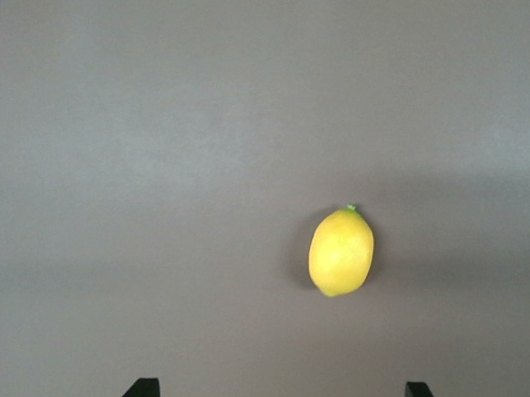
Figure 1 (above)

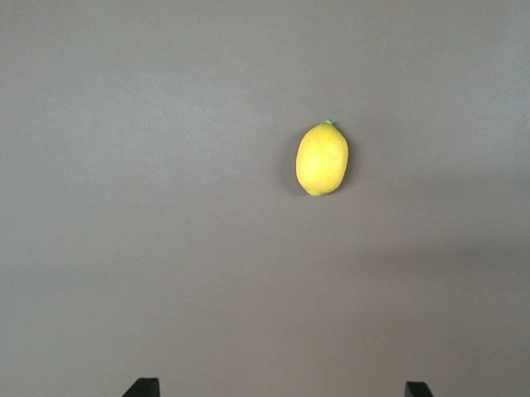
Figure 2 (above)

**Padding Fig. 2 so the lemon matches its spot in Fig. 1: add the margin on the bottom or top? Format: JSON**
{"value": "top"}

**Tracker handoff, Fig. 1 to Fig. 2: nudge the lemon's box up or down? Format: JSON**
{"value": "up"}

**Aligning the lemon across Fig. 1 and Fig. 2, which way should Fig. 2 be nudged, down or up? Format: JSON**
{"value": "down"}

